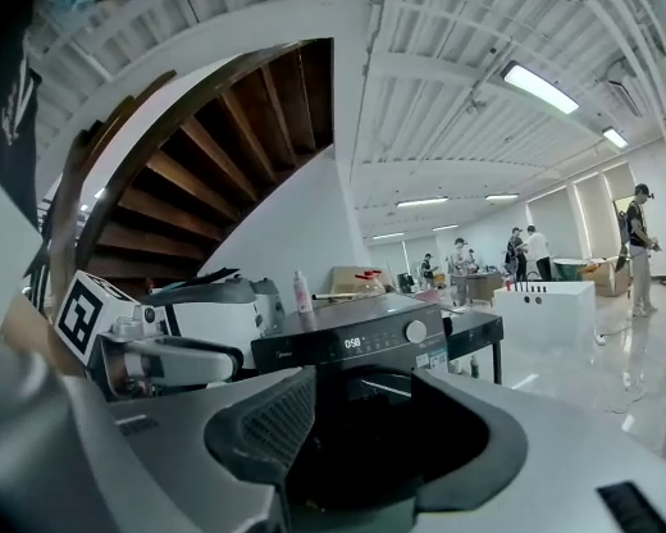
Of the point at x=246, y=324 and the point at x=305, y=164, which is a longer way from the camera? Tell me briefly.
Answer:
The point at x=305, y=164, I'd say.
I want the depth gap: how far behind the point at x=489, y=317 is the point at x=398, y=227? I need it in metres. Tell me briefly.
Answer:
4.218 meters behind.
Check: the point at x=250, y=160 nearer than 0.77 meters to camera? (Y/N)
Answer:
N.
